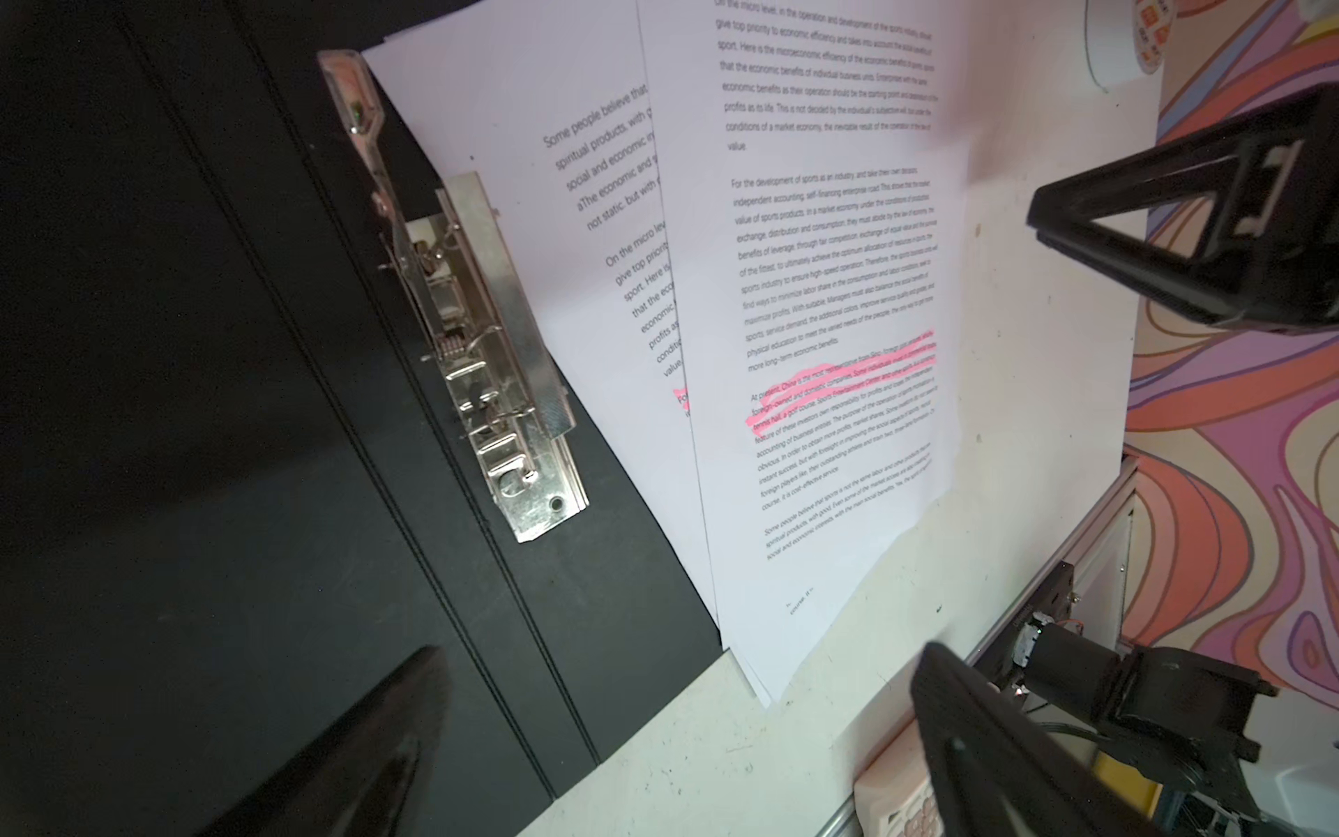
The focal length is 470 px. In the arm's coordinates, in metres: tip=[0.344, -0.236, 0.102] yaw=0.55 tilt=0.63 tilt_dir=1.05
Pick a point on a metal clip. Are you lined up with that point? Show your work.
Metal clip: at (453, 266)
Going straight down, the gripper lands at: (536, 527)
Error right in the image ≈ -0.022 m
Error up in the image ≈ 0.081 m
Image right, in the arm's axes = (cos(yaw), sin(yaw)) = (cos(0.55), sin(0.55)) = (0.853, 0.523)
Image up, in the arm's axes = (-sin(yaw), cos(yaw)) = (-0.523, 0.853)
Move = error right × image right + error up × image up = -0.022 × (0.853, 0.523) + 0.081 × (-0.523, 0.853) = (-0.061, 0.058) m
New position = tip + move = (0.344, -0.236) + (-0.061, 0.058) = (0.283, -0.178) m
Distance to move = √((-0.061)² + 0.058²) = 0.084 m
Lined up (within 0.02 m)? 0.084 ≥ 0.02, so no
